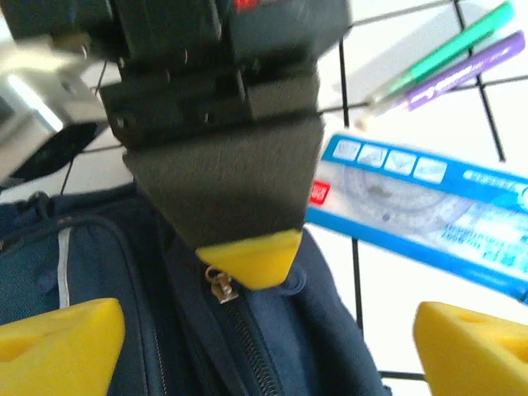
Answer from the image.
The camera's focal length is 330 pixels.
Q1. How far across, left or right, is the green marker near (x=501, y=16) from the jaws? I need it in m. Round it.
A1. 0.18 meters to the right

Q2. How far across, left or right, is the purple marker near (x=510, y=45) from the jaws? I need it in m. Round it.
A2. 0.18 meters to the right

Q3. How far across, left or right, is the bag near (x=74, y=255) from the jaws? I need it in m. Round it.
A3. 0.11 meters to the left

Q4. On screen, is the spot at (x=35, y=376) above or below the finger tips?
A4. below

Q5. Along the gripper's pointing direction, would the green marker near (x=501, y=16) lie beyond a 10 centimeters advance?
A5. yes

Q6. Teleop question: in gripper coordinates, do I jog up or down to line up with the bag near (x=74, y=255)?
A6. down

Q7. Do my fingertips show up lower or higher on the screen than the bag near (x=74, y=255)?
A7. lower

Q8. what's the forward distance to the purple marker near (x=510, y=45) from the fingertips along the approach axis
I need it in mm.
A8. approximately 198 millimeters

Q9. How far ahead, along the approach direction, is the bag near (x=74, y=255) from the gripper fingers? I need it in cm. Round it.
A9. approximately 9 centimeters

